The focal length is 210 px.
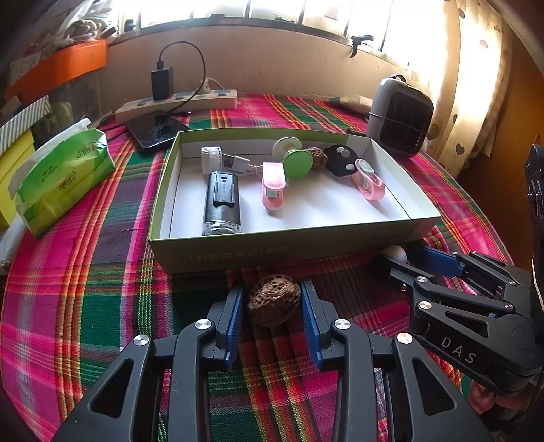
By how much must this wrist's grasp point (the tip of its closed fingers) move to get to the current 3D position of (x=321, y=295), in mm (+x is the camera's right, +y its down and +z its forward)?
(33, 8, 0)

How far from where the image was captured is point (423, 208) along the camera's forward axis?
17.4 centimetres

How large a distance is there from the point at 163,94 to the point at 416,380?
48.2 centimetres

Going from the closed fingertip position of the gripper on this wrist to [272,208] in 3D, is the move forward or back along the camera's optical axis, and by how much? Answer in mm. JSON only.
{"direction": "forward", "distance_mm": 39}

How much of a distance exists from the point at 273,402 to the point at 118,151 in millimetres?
324

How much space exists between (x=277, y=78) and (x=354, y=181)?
0.43 metres

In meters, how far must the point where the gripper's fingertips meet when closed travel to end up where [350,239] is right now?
0.06

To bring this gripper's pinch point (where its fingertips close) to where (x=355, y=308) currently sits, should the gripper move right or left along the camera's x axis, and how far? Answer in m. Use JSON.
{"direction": "right", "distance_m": 0.057}

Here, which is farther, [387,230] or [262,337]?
[387,230]

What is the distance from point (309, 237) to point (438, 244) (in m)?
0.17

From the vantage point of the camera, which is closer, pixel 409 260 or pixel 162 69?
pixel 409 260

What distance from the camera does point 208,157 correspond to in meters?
0.18

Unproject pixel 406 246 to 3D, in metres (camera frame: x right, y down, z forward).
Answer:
(0.126, 0.014, 0.166)

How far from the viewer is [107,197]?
163 millimetres

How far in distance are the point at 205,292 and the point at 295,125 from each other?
0.983ft

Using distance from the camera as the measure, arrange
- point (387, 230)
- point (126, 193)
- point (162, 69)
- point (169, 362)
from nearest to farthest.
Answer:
point (169, 362)
point (387, 230)
point (126, 193)
point (162, 69)

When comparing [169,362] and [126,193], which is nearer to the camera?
[169,362]

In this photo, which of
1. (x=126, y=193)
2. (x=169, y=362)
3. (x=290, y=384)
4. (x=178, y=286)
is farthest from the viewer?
(x=126, y=193)

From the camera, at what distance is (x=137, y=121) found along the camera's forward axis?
0.869 feet

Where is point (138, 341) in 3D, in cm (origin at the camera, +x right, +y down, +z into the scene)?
(-5.2, 4.3, 6.1)

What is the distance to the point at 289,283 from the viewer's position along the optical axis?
0.11m

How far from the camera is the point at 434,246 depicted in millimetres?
173

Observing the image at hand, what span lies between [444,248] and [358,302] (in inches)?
5.64

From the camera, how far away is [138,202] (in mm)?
165

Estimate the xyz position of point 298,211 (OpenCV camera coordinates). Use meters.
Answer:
(0.023, -0.017, 0.178)

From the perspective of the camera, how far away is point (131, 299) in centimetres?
10.9

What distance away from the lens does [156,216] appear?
0.11 meters
